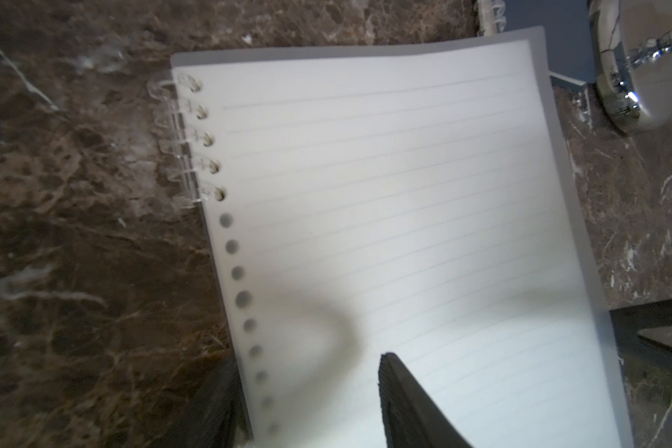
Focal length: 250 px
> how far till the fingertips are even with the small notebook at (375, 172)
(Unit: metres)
roughly 0.052 m
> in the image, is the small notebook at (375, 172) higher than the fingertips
yes
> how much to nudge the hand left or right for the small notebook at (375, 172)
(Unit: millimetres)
right 30 mm
